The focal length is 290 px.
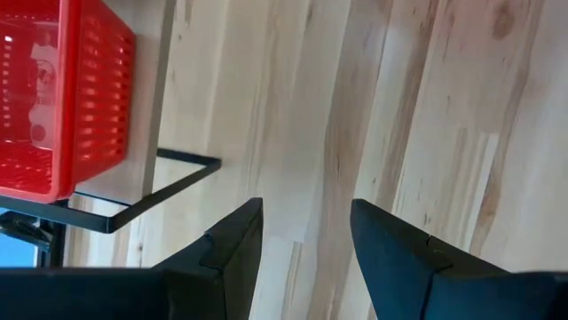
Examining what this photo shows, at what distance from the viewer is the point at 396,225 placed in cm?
8.1

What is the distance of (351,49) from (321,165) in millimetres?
132

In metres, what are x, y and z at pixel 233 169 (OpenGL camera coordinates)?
(-0.063, -0.008, -0.347)

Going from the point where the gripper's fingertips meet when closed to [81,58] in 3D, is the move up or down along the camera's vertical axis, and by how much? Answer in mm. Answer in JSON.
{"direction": "up", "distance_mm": 70}

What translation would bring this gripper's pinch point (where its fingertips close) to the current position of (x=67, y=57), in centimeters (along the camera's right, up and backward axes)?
(-11.2, 6.8, -2.3)

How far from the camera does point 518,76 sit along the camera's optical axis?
0.957ft

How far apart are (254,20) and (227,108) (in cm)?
10.4

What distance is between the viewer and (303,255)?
346mm

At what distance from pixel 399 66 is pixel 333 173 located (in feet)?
0.45

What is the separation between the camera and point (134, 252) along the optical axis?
0.38 metres

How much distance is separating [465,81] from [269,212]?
258 mm

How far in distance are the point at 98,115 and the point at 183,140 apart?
7.58 inches

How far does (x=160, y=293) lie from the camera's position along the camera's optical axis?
0.03m

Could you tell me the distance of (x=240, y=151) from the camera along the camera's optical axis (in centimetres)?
34.4

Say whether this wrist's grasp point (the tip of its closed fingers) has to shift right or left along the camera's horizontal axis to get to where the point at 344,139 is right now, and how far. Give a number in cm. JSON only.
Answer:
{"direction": "right", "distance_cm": 5.6}

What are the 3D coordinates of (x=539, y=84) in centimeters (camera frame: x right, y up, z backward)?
(25.8, 8.0, -29.0)

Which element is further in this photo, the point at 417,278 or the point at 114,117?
the point at 114,117

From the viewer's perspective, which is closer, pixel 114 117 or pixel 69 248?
pixel 114 117

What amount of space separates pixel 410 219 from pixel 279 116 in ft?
0.62

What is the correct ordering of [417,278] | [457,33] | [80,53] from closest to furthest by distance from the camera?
[417,278], [80,53], [457,33]

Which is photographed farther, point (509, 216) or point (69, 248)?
point (69, 248)

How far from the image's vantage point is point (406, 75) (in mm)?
308

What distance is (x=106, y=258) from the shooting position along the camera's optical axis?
38.4 centimetres

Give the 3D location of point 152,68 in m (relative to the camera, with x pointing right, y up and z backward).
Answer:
(-0.091, 0.064, -0.194)

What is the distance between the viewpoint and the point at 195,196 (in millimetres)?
358

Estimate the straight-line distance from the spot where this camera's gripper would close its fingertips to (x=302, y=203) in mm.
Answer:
232

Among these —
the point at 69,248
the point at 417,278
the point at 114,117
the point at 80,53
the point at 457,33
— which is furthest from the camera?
the point at 69,248
